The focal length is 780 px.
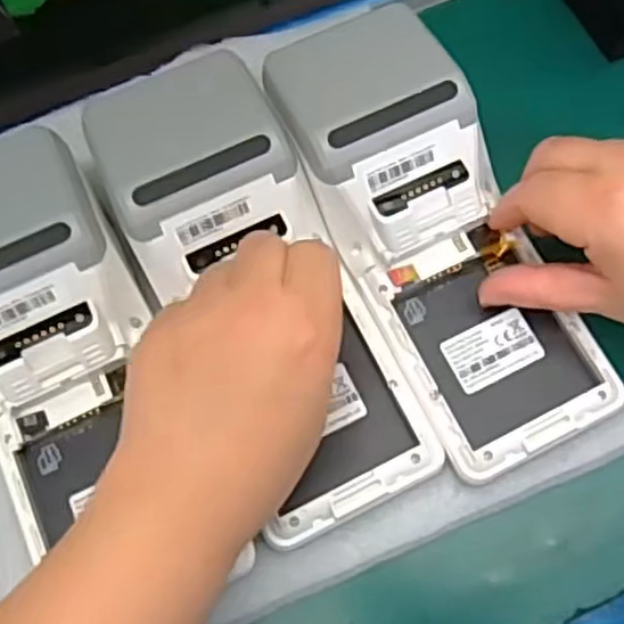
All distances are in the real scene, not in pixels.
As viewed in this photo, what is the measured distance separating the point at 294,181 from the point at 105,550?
161 millimetres

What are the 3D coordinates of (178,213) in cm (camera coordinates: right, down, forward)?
(-5.4, -4.1, 31.8)

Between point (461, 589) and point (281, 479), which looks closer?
point (281, 479)

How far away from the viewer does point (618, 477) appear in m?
0.323

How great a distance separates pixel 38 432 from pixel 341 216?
15.6 cm

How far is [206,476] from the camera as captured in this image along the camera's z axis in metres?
0.254

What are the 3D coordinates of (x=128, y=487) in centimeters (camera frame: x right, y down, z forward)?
(-5.8, 5.6, 25.4)

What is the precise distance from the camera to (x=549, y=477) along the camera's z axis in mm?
321

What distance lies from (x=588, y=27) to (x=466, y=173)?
0.467 feet

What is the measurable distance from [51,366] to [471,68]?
271mm

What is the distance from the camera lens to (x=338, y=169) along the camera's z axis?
1.043 ft

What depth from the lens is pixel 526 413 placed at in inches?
12.68

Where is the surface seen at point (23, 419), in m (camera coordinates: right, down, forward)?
(-0.119, 0.044, 0.332)

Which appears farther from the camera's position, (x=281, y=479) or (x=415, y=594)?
(x=415, y=594)

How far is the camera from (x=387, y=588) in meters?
0.326

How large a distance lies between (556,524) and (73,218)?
233 mm

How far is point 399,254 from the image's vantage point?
33.4 cm

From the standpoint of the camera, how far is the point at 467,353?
33.5 centimetres

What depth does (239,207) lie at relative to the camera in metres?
0.323

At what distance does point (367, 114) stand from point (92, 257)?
12.6cm

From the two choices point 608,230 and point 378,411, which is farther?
point 378,411
